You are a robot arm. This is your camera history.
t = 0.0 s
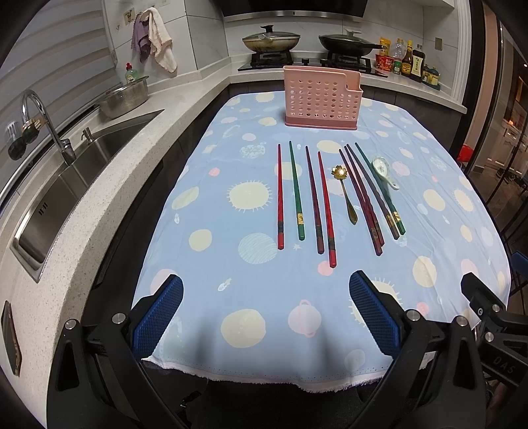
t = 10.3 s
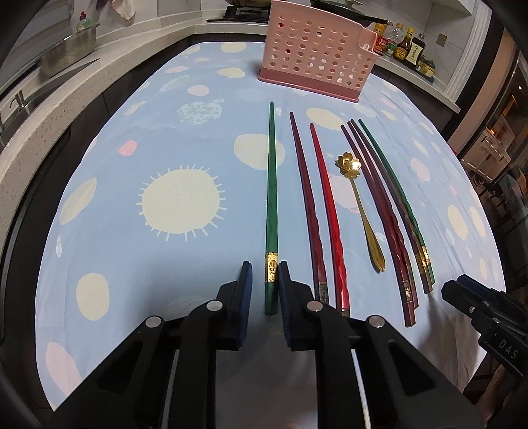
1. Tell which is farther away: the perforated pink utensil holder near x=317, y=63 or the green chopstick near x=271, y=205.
The perforated pink utensil holder is deeper.
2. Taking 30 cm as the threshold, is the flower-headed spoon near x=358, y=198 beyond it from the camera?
no
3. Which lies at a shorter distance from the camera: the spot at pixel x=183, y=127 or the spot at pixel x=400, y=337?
the spot at pixel x=400, y=337
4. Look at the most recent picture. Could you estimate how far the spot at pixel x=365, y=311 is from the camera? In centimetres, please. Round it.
It's roughly 12 cm from the lens.
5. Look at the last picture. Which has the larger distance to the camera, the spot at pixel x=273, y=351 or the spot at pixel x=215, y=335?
It's the spot at pixel x=273, y=351.
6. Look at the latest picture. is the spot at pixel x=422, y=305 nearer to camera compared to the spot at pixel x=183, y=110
yes
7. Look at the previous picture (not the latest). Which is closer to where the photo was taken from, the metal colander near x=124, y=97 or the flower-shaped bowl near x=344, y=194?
Pretty sure it's the flower-shaped bowl.
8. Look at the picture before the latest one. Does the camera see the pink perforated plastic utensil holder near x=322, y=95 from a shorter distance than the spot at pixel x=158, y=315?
no
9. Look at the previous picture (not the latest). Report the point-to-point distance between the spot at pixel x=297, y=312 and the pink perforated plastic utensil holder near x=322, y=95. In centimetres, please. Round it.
roughly 43 cm
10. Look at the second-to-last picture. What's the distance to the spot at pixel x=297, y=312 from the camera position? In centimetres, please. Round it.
Depth: 20 cm.
